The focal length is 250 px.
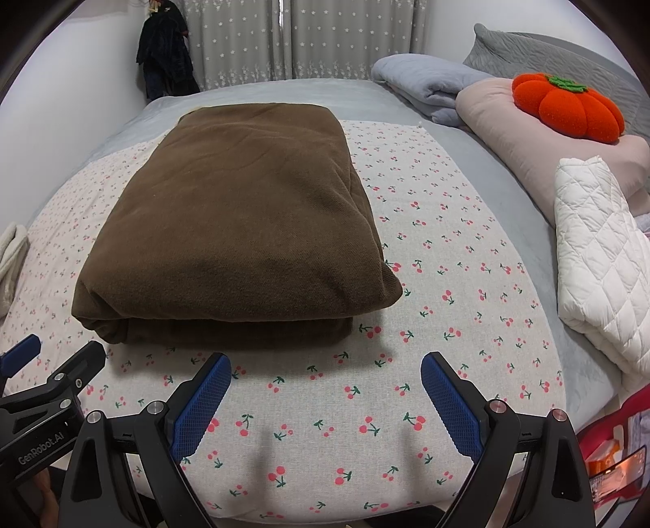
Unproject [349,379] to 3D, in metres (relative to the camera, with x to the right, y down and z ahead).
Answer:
(0.019, 0.078, 0.196)

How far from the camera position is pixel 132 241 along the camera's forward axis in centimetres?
15.5

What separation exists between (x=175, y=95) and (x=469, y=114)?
2.242 m

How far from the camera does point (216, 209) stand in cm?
17.6

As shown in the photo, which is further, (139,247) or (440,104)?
(440,104)

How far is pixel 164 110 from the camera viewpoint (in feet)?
2.733

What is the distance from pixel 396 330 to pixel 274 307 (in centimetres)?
12.0

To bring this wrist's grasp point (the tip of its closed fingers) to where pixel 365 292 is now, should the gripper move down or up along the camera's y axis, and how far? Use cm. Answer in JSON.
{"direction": "up", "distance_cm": 3.1}

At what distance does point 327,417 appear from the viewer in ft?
0.578

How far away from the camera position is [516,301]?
0.785 ft

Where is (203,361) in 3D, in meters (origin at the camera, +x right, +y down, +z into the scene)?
(-0.111, 0.069, 0.199)

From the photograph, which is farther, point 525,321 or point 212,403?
point 525,321

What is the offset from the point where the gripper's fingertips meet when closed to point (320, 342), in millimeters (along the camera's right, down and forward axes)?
(-7, 14, 86)

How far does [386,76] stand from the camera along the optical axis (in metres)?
0.847

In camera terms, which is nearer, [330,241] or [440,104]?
[330,241]

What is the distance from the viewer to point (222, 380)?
10.3 cm

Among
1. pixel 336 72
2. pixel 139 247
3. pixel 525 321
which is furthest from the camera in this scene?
pixel 336 72

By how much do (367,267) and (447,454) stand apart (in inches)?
6.44

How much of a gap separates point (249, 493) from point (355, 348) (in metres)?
0.153

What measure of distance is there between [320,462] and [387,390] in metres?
0.079

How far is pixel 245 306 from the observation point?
15.4 centimetres

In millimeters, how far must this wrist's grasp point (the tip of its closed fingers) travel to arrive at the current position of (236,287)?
71

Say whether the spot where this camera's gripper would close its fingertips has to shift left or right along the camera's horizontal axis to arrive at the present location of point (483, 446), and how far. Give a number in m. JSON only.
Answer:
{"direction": "right", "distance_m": 0.047}

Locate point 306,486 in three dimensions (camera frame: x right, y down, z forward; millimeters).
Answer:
(-15, 149, 140)

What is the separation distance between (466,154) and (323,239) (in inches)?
20.50

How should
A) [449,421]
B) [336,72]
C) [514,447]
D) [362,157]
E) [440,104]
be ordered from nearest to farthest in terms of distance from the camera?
[514,447]
[449,421]
[362,157]
[440,104]
[336,72]

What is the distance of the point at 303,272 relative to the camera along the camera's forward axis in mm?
156
